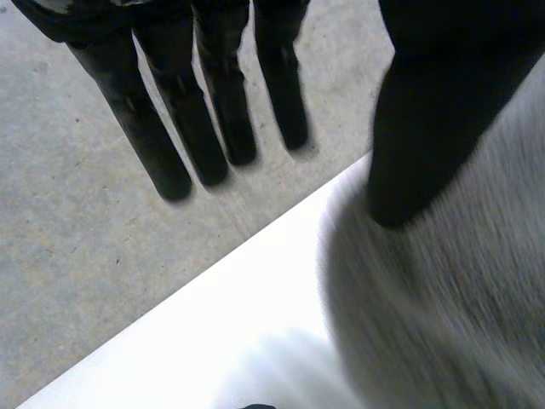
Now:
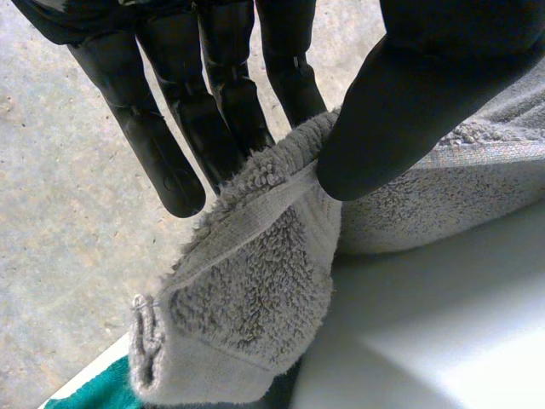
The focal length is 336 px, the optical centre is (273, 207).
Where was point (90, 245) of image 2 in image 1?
[42, 262]
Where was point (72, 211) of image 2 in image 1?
[24, 222]
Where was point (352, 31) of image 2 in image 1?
[350, 57]
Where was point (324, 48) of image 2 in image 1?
[319, 71]
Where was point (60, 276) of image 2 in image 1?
[0, 296]
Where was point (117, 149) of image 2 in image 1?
[85, 156]
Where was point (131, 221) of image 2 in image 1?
[93, 238]
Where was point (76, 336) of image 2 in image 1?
[11, 367]
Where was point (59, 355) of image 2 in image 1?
out of view
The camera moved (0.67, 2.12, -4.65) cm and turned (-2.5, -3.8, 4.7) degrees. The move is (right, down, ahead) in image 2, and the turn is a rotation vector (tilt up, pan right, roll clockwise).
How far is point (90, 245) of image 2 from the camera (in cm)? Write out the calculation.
Same point in image 1: (42, 262)
Lens distortion: small
With the camera's turn undone = (42, 262) rotated by (2.5, 3.8, -4.7) degrees = (79, 262)
Parallax in y = 262 - 245 = 17 px
Pixels from centre = 262 - 207 = 55 px
Depth = (focal length * move down - pixels from centre * move ahead) / parallax = (336 * 2.12 - 55 * (-4.65)) / 17 = (712.32 - (-255.75)) / 17 = 968.07 / 17 = 56.9 cm
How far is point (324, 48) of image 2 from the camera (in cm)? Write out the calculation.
Same point in image 1: (319, 71)
Lens distortion: small
With the camera's turn undone = (319, 71) rotated by (2.5, 3.8, -4.7) degrees = (331, 48)
Parallax in x = 331 - 324 = 7 px, too small to triangulate
Depth ~ 71.3 cm
